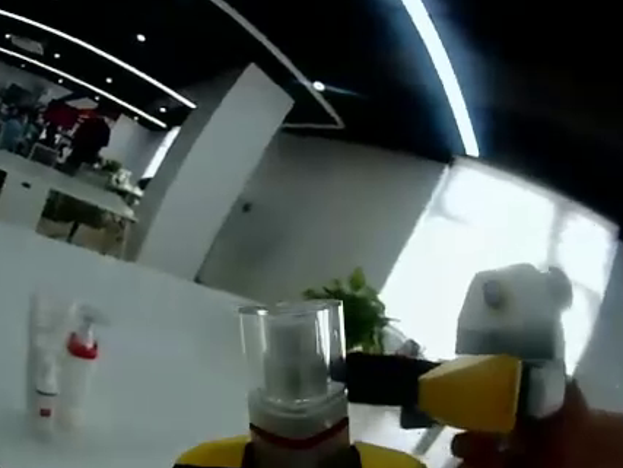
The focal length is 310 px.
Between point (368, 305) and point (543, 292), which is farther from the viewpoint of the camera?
point (368, 305)

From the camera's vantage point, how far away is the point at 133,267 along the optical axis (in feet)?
3.324

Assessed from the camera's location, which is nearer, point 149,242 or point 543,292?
point 543,292

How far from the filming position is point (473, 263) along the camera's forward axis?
2.231 m

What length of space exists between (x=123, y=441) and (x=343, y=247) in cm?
265.1

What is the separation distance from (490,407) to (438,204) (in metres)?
2.743

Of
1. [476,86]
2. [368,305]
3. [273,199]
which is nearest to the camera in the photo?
[368,305]

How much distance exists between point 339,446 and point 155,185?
3047mm

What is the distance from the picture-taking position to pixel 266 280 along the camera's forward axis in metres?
3.165

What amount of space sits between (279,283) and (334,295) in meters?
1.986

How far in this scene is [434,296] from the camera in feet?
7.526

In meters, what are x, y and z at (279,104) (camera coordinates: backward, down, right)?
(-2.968, -1.349, -0.314)

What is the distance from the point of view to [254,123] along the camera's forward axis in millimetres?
2859

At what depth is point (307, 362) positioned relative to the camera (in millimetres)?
78

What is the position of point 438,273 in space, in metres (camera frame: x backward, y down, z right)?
(-2.349, 0.285, 1.029)

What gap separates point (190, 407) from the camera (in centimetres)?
44.8

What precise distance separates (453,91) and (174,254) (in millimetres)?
2659

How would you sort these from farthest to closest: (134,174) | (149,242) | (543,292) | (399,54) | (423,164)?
(134,174)
(423,164)
(149,242)
(399,54)
(543,292)

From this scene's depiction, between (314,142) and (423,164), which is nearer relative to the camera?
(423,164)

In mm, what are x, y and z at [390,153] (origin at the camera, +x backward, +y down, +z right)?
(-3029, -844, 790)

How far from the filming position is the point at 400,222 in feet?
8.831

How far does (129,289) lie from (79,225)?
2663 mm

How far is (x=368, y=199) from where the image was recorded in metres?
2.948
